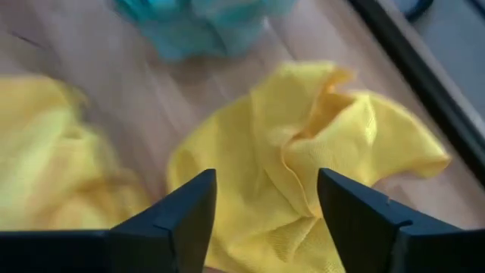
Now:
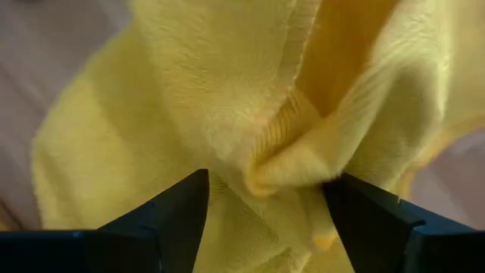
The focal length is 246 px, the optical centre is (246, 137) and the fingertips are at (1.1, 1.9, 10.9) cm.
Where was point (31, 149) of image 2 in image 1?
[168, 153]
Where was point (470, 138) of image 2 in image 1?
[393, 180]
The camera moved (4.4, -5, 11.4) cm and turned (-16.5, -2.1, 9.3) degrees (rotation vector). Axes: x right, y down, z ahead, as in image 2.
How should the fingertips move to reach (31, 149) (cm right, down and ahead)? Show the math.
Match in image 1: (168, 153)
Lens distortion: small
Corrected for the turn = (168, 153) rotated by (16.5, 2.1, -9.3) degrees = (175, 94)
Shift in x = 175 - 31 = 144 px
Pixels from centre = 175 - 246 = -71 px
Depth = (focal length · move right - pixels from centre · move ahead) / shift = (246 · 4.4 - (-71) · 11.4) / 144 = (1082.4 - (-809.4)) / 144 = 1891.8 / 144 = 13.1 cm
Right of the camera ≈ -11.7 cm
Down from the camera ≈ 0.6 cm
From the fingertips = (right, down, depth) - fingertips = (-11.7, 0.6, 13.1) - (1.1, 1.9, 10.9) = (-12.8, -1.3, 2.2) cm
Would the fingertips close on that exact spot? no
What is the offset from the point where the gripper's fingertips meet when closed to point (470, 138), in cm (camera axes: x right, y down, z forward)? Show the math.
Match in image 1: (393, 180)
Lens distortion: small
Corrected for the turn = (393, 180) rotated by (16.5, 2.1, -9.3) degrees = (406, 83)
Shift in x = 406 - 470 = -64 px
Pixels from centre = 406 - 246 = 160 px
Depth = (focal length · move right - pixels from centre · move ahead) / shift = (246 · 4.4 - 160 · 11.4) / (-64) = (1082.4 - 1824) / (-64) = -741.6 / (-64) = 11.6 cm
Right of the camera = (x - centre x) · depth / focal length = (470 - 246) · 11.6 / 246 = 10.6 cm
Down from the camera = (y - centre y) · depth / focal length = (138 - 137) · 11.6 / 246 = 0.0 cm
From the fingertips = (right, down, depth) - fingertips = (10.6, 0.0, 11.6) - (1.1, 1.9, 10.9) = (9.5, -1.9, 0.7) cm
Would the fingertips close on that exact spot? no
